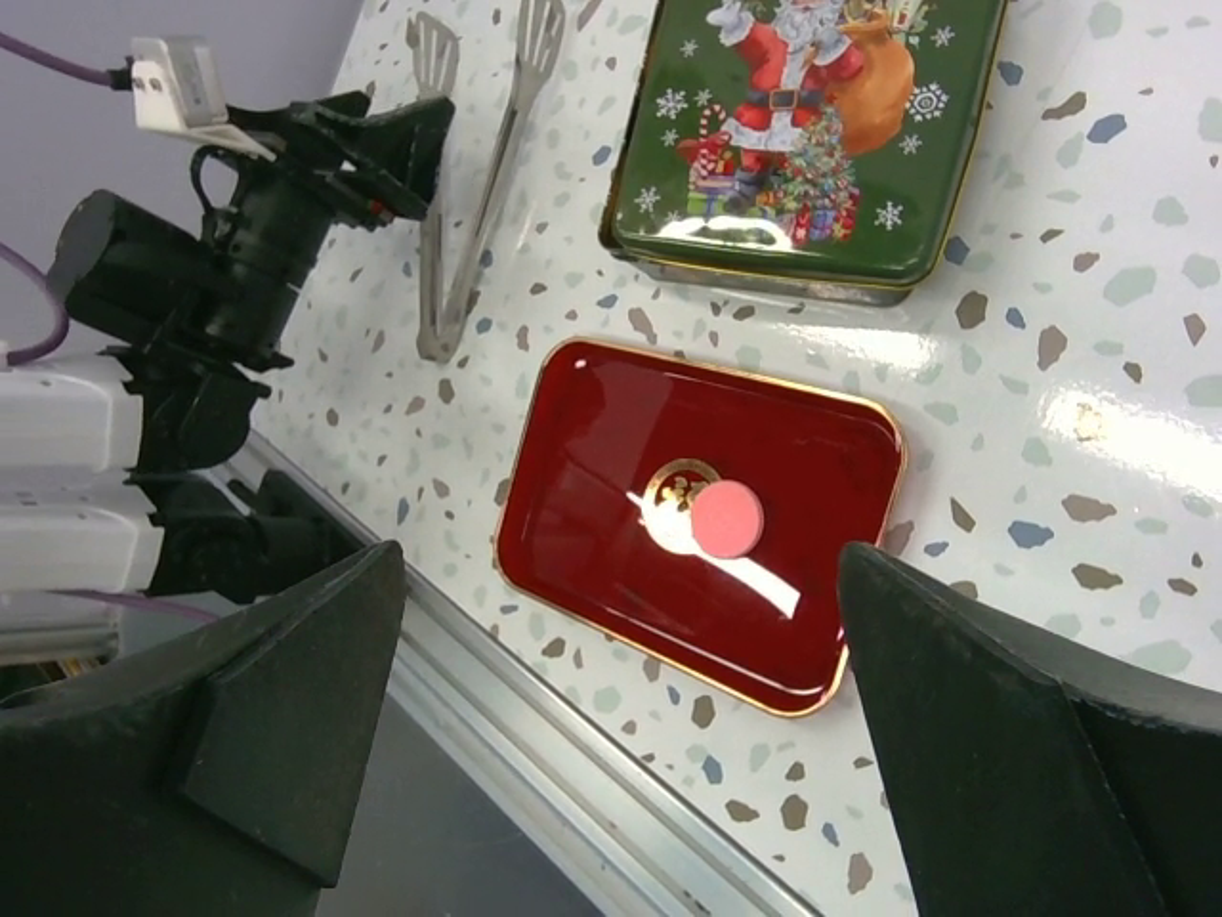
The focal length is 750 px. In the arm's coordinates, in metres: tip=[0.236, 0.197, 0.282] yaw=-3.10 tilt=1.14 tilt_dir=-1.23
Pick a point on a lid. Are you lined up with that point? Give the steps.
Lid: at (631, 428)
Where the gripper would land if lowered straight down: (917, 583)
Gap right in the picture ~ -0.164 m
Gap up in the picture ~ 0.098 m
Picture right, in the arm's axes = (cos(yaw), sin(yaw)) = (cos(-3.10), sin(-3.10)) = (-0.999, -0.042)
Picture up, in the arm's axes = (-sin(yaw), cos(yaw)) = (0.042, -0.999)
Move = gap right * picture right + gap up * picture up = -0.164 * (-0.999, -0.042) + 0.098 * (0.042, -0.999) = (0.168, -0.091) m
Target = tip + move = (0.236, 0.197) + (0.168, -0.091) = (0.404, 0.106) m
Distance to move = sqrt(0.168**2 + (-0.091)**2) = 0.191 m
Lined up (within 0.02 m)? 0.191 >= 0.02, so no
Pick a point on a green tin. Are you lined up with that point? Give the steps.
Green tin: at (795, 157)
Where the gripper would land if lowered straight down: (917, 583)
Gap right in the picture ~ -0.028 m
Gap up in the picture ~ 0.201 m
Picture right, in the arm's axes = (cos(yaw), sin(yaw)) = (cos(-3.10), sin(-3.10)) = (-0.999, -0.042)
Picture up, in the arm's axes = (-sin(yaw), cos(yaw)) = (0.042, -0.999)
Move = gap right * picture right + gap up * picture up = -0.028 * (-0.999, -0.042) + 0.201 * (0.042, -0.999) = (0.036, -0.200) m
Target = tip + move = (0.236, 0.197) + (0.036, -0.200) = (0.272, -0.003) m
Distance to move = sqrt(0.036**2 + (-0.200)**2) = 0.203 m
Lined up (within 0.02 m)? 0.203 >= 0.02, so no
